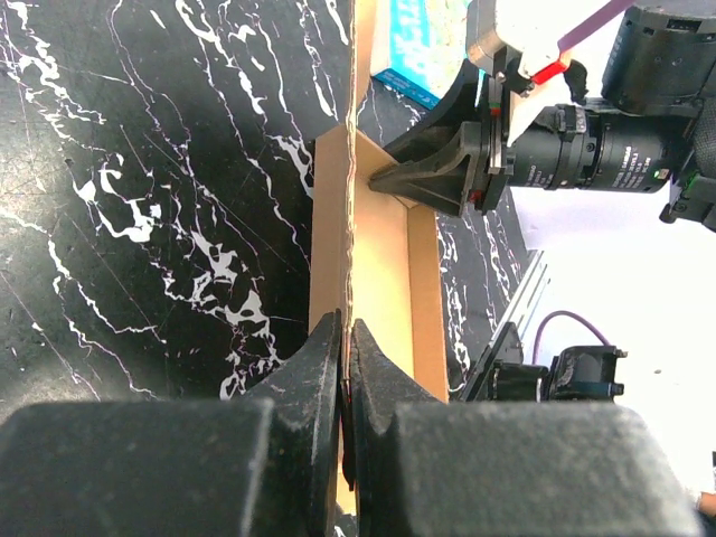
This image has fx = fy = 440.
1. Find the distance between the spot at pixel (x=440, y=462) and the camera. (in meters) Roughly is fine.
0.03
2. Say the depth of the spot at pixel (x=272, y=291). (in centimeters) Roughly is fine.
29
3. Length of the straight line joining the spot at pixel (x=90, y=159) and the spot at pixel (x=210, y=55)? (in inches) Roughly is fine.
4
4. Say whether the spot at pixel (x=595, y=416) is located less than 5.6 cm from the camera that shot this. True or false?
true
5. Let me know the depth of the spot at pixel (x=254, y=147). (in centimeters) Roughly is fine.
29
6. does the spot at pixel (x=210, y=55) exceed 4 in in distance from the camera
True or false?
true
